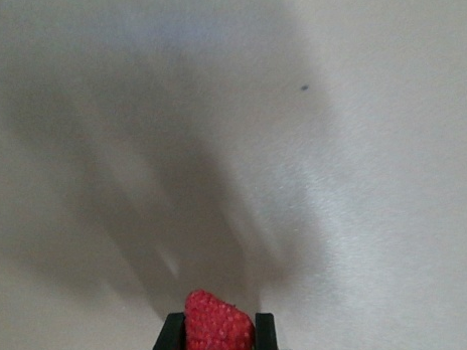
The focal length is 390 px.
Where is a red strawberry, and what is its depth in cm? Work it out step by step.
Position in the image: (218, 329)
Edges: (186, 336), (254, 336)
Apparent span = 254 - 186 = 68 px
Actual span ≈ 2.4 cm
Distance from the camera = focal length * actual span / apparent span = 390 * 2.4 / 68 = 13.8 cm
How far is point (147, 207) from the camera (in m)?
0.16
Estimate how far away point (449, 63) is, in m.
0.15
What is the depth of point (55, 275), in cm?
16.8
